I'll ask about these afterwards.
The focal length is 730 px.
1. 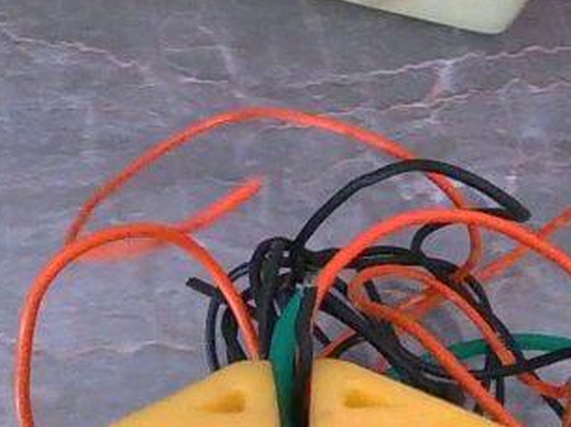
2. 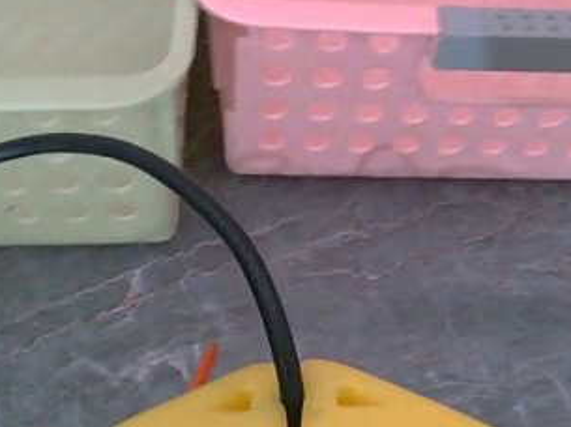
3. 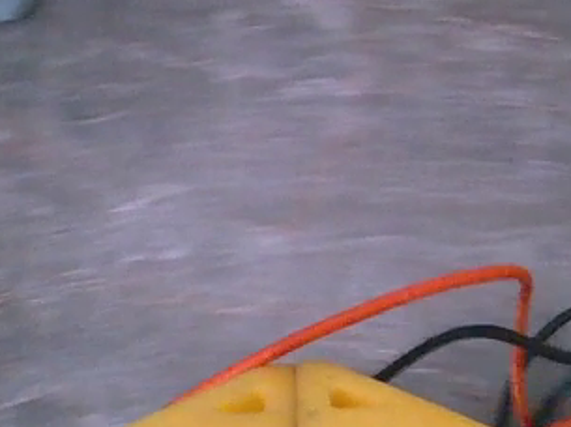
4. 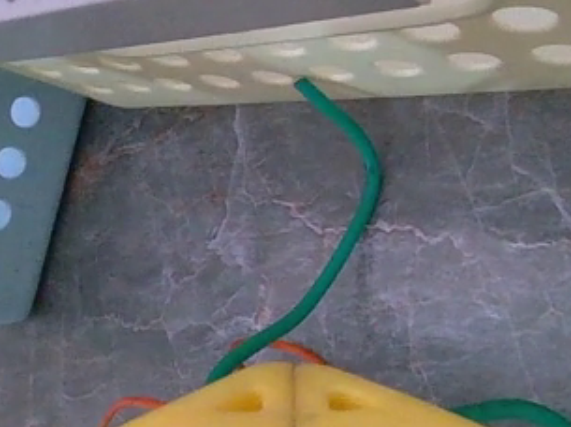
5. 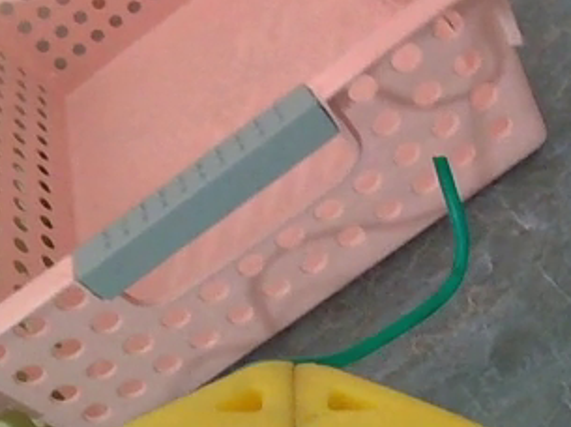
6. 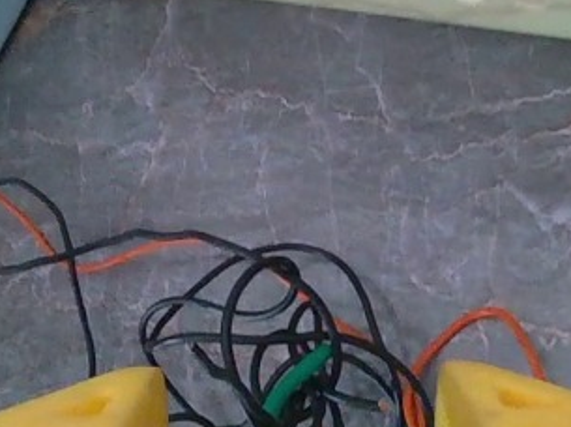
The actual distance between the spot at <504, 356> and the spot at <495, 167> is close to 4 centimetres.
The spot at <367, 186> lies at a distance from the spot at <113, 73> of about 10 centimetres.
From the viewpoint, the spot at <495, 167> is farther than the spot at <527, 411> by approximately 10 centimetres.
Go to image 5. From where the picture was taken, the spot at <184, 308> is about 23 centimetres away.
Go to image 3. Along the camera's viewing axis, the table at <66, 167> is 17 centimetres out.
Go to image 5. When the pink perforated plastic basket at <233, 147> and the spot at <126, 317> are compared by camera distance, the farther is the spot at <126, 317>.
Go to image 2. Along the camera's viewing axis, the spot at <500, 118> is 23 centimetres out.
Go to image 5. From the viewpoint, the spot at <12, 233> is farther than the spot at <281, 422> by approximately 23 centimetres.
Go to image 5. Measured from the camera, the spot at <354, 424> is 8 centimetres away.
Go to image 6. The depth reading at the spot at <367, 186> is 19 centimetres.
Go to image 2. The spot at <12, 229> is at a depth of 23 centimetres.
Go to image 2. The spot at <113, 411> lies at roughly 21 centimetres from the camera.
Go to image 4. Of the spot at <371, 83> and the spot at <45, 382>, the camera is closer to the spot at <371, 83>.
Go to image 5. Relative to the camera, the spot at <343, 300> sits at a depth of 26 centimetres.
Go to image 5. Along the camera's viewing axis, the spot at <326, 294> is 25 centimetres out.
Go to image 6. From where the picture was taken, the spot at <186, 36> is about 23 centimetres away.
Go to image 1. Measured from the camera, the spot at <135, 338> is 16 centimetres away.
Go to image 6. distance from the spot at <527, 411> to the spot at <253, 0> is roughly 17 centimetres
